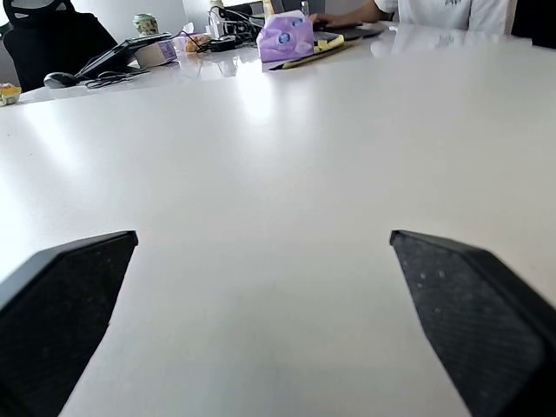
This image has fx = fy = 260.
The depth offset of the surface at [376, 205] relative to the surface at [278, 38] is -35.8 centimetres.
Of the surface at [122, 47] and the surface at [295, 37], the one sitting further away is the surface at [122, 47].
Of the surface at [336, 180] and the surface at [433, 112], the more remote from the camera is the surface at [433, 112].
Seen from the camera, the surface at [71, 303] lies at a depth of 6.8 centimetres.
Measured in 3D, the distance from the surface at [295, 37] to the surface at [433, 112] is 38.6 centimetres.
